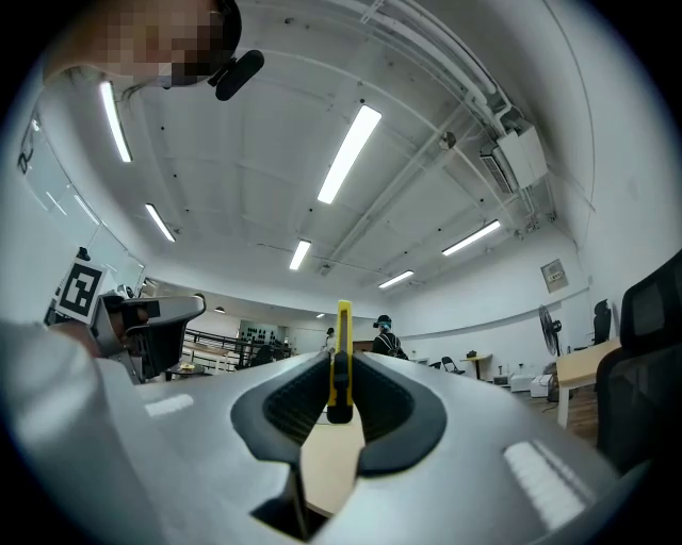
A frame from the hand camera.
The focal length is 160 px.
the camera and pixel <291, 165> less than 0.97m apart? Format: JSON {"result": false}
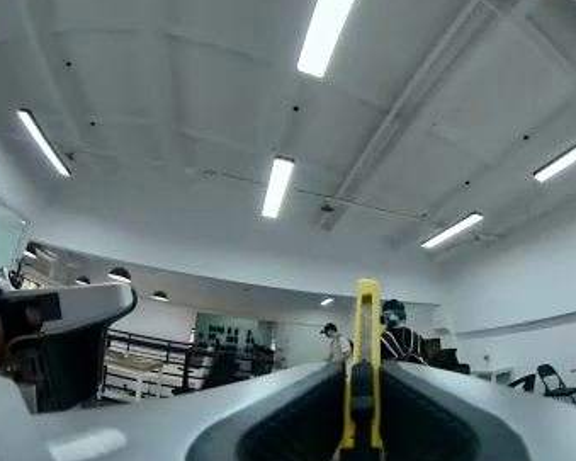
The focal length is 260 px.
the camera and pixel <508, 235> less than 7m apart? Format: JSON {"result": true}
